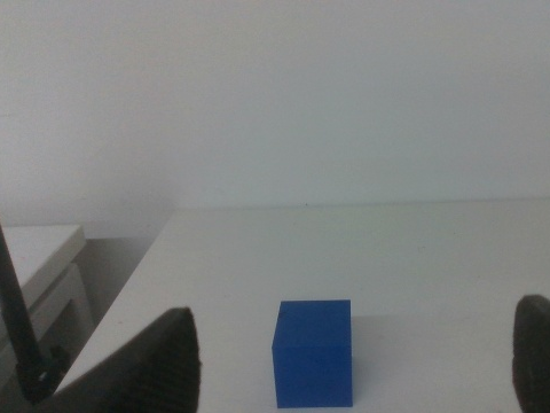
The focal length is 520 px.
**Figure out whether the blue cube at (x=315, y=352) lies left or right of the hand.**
left

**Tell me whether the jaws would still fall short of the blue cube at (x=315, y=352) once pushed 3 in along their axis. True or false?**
true

